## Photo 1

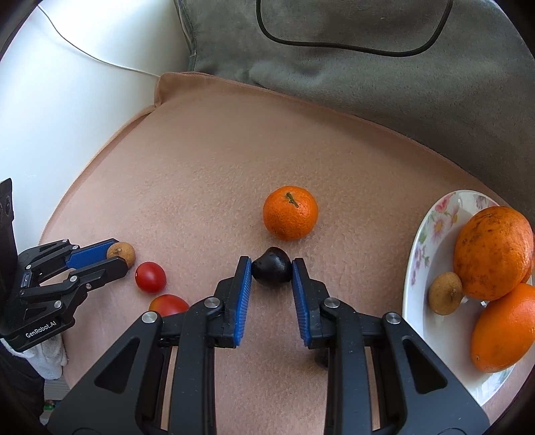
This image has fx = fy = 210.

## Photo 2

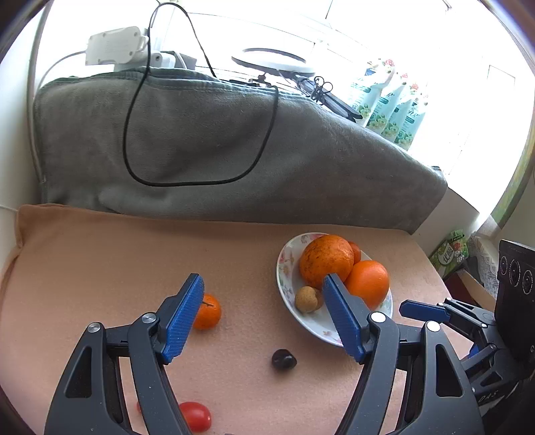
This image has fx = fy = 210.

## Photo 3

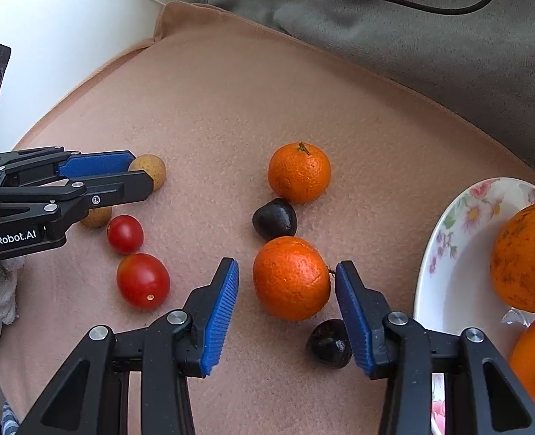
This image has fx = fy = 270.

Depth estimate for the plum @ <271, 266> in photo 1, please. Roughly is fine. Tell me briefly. 11 cm or so.
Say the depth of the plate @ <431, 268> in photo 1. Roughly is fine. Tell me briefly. Looks like 10 cm.
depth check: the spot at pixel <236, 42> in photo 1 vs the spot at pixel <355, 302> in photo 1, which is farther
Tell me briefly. Farther: the spot at pixel <236, 42> in photo 1
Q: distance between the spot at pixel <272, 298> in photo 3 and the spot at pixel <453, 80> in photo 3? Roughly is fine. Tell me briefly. Approximately 18 cm.
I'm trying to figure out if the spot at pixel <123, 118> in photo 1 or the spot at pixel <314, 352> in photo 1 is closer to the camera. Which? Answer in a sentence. The spot at pixel <314, 352> in photo 1 is closest.
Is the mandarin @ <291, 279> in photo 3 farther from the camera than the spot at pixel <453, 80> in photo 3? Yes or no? no
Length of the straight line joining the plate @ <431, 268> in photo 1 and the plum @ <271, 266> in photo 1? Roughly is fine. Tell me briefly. 11 cm or so.
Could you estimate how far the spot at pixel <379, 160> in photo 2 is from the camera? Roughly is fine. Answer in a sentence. It's roughly 27 cm from the lens.
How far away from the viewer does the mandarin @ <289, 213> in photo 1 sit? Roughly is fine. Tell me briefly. Roughly 12 cm from the viewpoint.
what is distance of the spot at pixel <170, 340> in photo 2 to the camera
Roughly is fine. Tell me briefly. Roughly 6 cm.
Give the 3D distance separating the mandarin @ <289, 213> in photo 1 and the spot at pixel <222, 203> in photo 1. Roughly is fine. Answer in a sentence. The distance is about 7 cm.
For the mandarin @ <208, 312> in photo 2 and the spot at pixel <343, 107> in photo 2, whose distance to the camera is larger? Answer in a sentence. The spot at pixel <343, 107> in photo 2 sits farther back.
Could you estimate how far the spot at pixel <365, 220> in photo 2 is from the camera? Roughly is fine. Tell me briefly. Somewhere near 38 cm.
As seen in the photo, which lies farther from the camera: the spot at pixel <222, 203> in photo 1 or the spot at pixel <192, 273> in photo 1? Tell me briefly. Farther: the spot at pixel <222, 203> in photo 1
